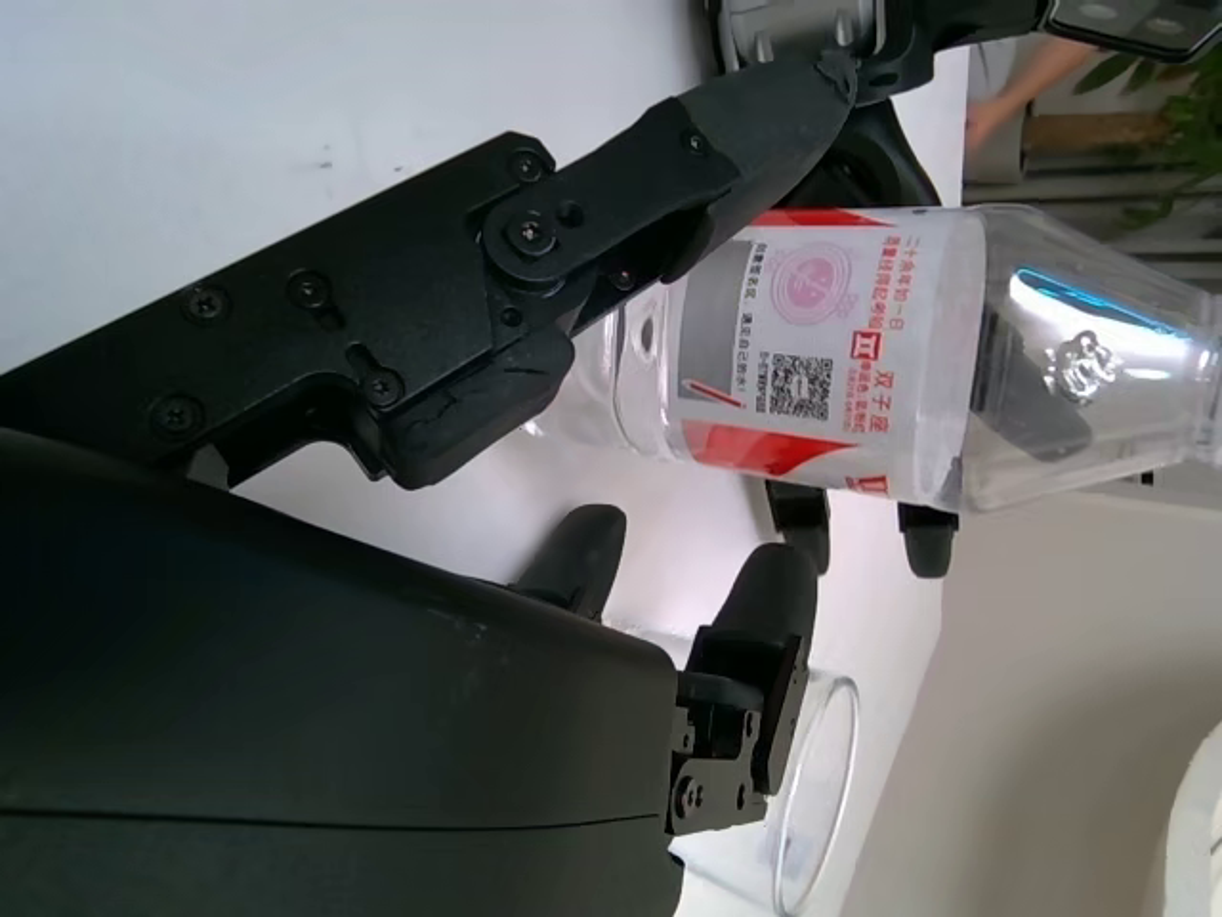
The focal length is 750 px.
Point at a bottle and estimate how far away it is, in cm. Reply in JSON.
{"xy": [957, 362], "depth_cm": 11.2}
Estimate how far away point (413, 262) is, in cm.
7.3
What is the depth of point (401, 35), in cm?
15.2
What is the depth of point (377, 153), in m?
0.151
